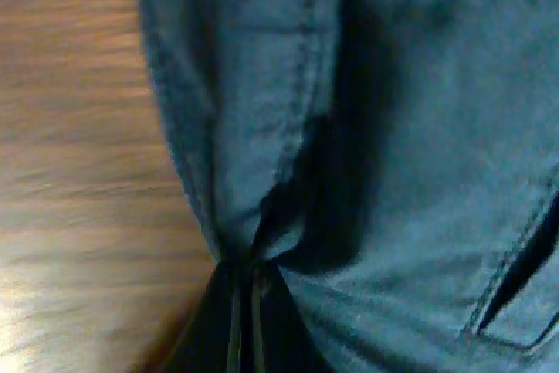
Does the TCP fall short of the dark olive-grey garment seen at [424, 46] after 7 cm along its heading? no
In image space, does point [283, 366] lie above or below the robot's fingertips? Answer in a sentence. In the image, point [283, 366] is below the robot's fingertips.
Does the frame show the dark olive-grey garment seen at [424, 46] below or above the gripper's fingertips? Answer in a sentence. The dark olive-grey garment seen at [424, 46] appears above the gripper's fingertips in the frame.
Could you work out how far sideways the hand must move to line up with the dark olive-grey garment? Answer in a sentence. The left/right gap between the gripper fingers and the dark olive-grey garment measures 4.0 cm right.
